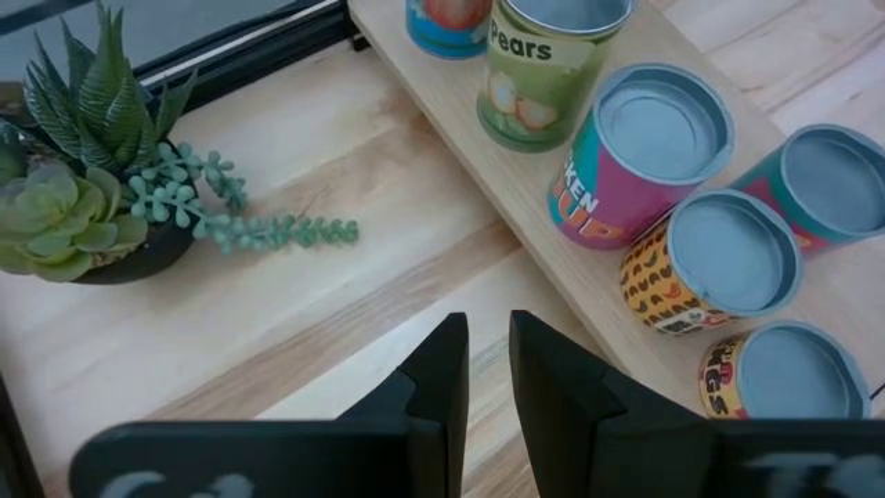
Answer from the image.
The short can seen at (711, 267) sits eight inches from the camera.
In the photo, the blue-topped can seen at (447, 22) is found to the left of the gripper.
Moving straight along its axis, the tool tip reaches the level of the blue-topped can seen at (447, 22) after nine inches.
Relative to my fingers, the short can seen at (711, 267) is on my right.
